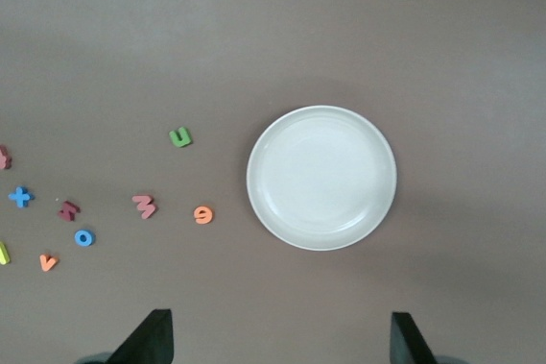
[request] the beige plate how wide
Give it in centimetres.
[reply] approximately 20.1 centimeters
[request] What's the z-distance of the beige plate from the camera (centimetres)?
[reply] approximately 51.5 centimeters
